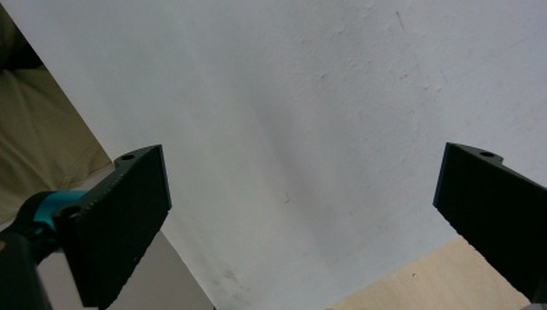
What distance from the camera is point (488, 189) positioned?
8.0 cm

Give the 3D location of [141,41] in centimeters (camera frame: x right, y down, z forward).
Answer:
(-9.3, -7.9, 19.6)

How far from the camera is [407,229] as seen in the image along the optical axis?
22.9 centimetres

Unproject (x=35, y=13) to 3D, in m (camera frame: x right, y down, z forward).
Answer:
(-0.162, -0.096, 0.191)

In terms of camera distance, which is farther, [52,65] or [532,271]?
[52,65]

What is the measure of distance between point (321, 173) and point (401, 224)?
0.080 m

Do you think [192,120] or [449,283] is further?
[449,283]

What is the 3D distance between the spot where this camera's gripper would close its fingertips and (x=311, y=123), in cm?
10.5

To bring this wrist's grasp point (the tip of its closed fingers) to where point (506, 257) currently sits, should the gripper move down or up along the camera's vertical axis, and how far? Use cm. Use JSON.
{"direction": "down", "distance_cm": 2.1}

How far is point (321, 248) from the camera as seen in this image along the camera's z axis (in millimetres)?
228

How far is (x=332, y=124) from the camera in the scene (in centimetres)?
21.2

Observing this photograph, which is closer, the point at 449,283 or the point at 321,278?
the point at 321,278

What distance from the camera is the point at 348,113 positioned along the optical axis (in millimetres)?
211

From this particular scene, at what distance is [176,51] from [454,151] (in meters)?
0.182

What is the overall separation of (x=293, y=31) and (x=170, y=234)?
179 millimetres

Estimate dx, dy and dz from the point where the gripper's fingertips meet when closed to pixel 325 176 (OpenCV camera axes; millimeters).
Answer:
(32, 10, 106)

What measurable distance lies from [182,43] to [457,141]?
22.0 cm

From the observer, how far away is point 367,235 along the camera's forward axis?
0.228m

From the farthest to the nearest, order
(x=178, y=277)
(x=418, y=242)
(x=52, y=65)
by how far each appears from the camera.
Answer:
1. (x=178, y=277)
2. (x=418, y=242)
3. (x=52, y=65)

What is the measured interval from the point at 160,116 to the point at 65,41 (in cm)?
8.2

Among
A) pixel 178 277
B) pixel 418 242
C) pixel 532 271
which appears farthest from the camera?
pixel 178 277

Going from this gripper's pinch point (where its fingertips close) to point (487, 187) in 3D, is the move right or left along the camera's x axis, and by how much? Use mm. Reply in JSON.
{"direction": "right", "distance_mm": 53}

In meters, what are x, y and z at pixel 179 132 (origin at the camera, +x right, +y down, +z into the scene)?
(-0.069, -0.016, 0.208)

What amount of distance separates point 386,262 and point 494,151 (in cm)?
12.4

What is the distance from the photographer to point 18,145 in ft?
1.017

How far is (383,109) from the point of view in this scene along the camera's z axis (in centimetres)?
21.1

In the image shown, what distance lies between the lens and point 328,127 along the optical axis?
212mm
